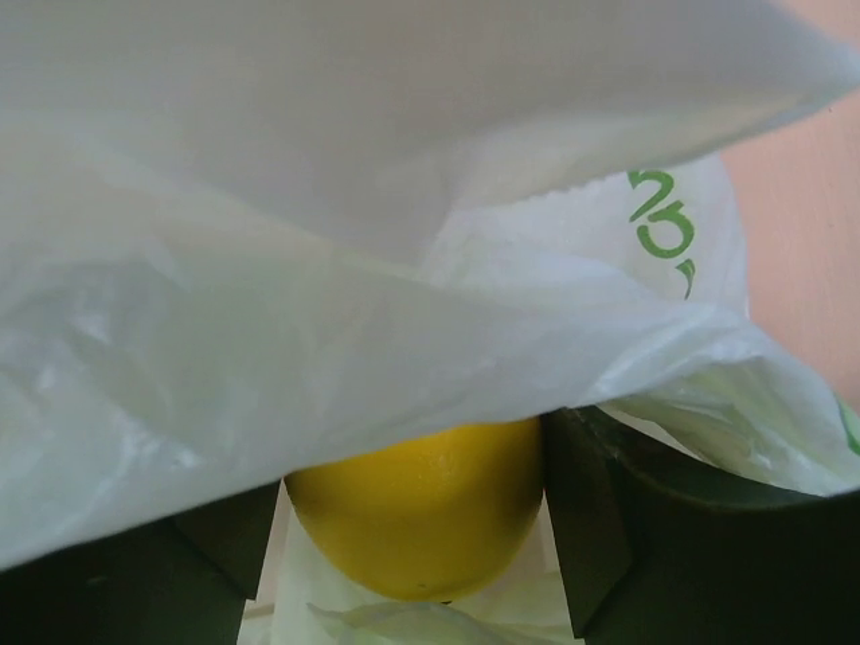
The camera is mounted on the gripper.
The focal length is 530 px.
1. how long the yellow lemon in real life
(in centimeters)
Around 5.3 centimetres
